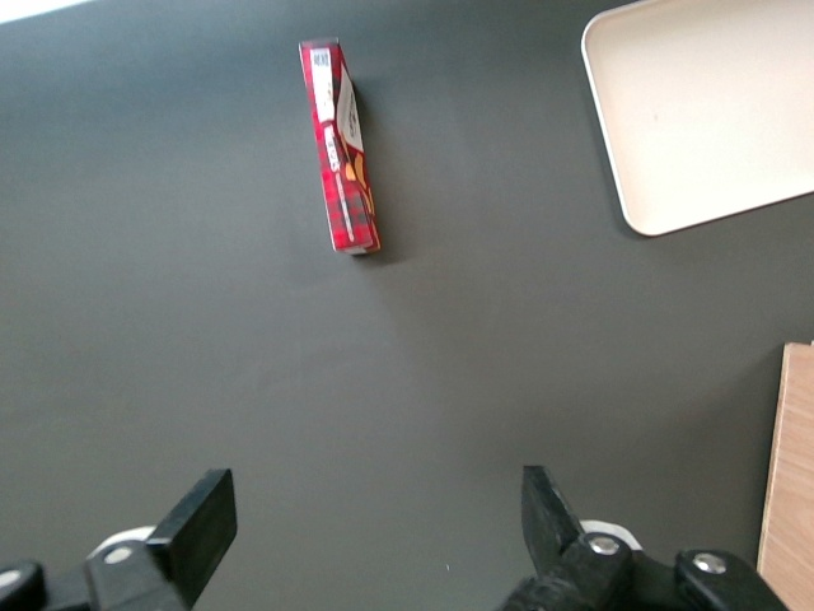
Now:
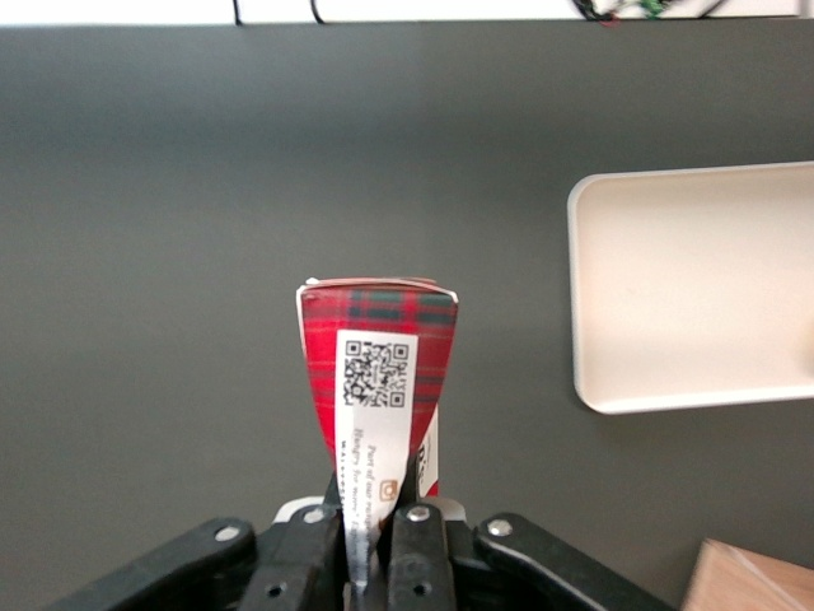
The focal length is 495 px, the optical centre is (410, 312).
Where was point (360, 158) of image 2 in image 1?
[384, 54]
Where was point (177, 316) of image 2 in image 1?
[251, 227]
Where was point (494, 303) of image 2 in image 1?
[530, 157]
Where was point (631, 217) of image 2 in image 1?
[642, 49]
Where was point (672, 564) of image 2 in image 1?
[753, 370]
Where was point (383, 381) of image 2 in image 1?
out of view
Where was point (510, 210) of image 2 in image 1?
[528, 69]
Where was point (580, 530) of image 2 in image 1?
[656, 352]
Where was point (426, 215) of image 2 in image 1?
[452, 91]
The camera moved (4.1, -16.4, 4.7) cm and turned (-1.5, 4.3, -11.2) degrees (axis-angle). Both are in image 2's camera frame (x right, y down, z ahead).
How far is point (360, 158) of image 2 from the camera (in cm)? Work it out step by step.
In image 1: (384, 54)
Lens distortion: small
With the camera's turn undone = (384, 54) rotated by (1.5, -4.3, 11.2) degrees = (399, 33)
Parallax in y = 33 - 158 = -125 px
Pixels from centre = 33 - 312 = -279 px
Depth = (focal length * move down - pixels from centre * move ahead) / parallax = (495 * (-16.4) - (-279) * 4.7) / (-125) = (-8118 - (-1311.3)) / (-125) = -6806.7 / (-125) = 54.5 cm
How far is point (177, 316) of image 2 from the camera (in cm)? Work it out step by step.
In image 1: (251, 227)
Lens distortion: small
With the camera's turn undone = (251, 227) rotated by (1.5, -4.3, 11.2) degrees = (230, 177)
Parallax in y = 177 - 316 = -139 px
Pixels from centre = 177 - 312 = -135 px
Depth = (focal length * move down - pixels from centre * move ahead) / parallax = (495 * (-16.4) - (-135) * 4.7) / (-139) = (-8118 - (-634.5)) / (-139) = -7483.5 / (-139) = 53.8 cm
